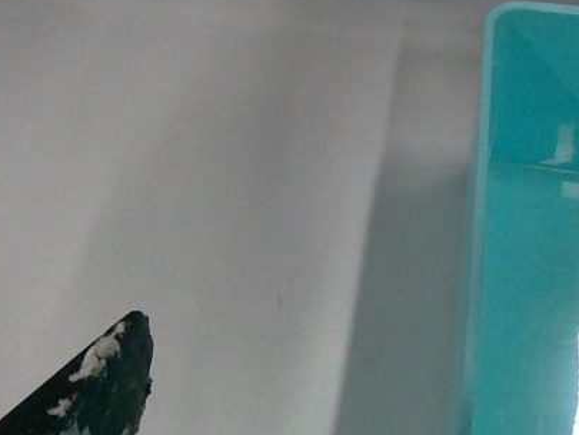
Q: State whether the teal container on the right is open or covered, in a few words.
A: open, with no lid
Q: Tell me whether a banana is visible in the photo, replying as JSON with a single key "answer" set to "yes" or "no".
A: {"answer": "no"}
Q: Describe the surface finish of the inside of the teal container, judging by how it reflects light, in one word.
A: glossy
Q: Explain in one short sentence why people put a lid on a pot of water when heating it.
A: A lid traps heat so the water boils faster.
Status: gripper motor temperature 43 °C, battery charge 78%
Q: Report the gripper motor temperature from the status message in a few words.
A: 43 °C
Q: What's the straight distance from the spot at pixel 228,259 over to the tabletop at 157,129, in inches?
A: 3.8 inches
